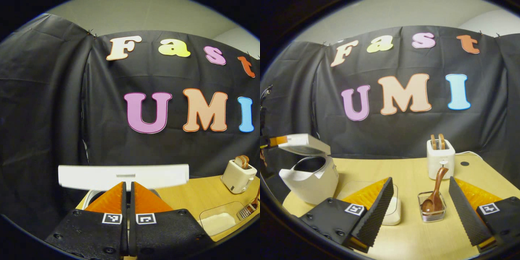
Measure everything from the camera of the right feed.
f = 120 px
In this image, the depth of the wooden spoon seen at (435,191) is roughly 27.5 centimeters.
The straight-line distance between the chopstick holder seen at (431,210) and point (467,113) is 73.8 centimeters.
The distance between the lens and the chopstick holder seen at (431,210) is 23.0 centimeters.
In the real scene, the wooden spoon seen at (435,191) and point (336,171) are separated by 47.0 centimeters, point to point.
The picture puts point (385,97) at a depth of 81.2 centimeters.
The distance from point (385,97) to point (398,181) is 62.7 centimeters.
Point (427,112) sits 77.1 centimeters from the camera.
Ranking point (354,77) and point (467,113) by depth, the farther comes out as point (354,77).
